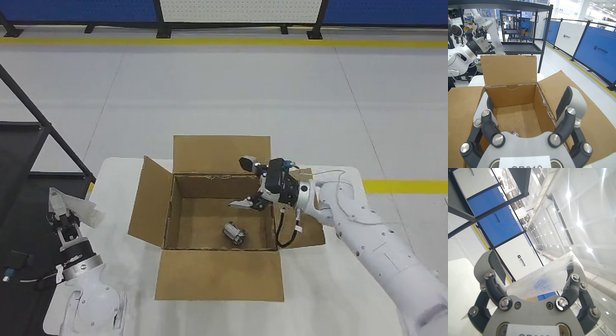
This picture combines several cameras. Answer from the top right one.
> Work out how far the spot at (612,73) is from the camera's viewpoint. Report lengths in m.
1.657 m
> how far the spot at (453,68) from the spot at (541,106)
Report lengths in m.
0.381 m
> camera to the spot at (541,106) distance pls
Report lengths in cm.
32.1 cm
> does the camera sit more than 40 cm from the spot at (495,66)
no
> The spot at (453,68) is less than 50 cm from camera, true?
yes
